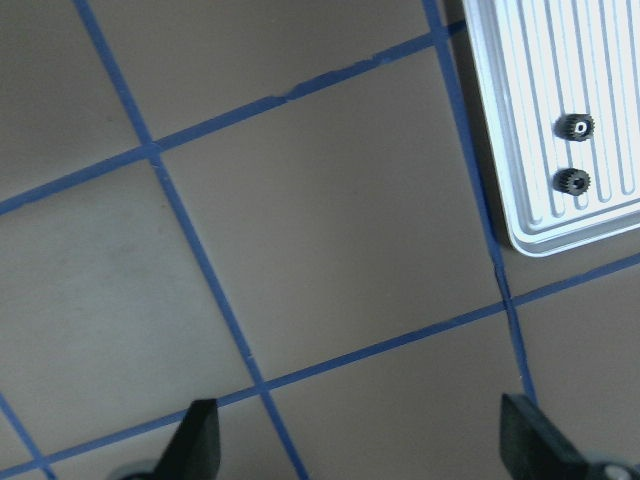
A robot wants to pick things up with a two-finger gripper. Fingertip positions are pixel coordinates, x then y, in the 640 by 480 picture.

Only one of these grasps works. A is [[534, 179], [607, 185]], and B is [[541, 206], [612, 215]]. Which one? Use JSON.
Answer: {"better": "A", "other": "misses"}

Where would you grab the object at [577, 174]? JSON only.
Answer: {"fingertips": [[559, 204], [583, 156]]}

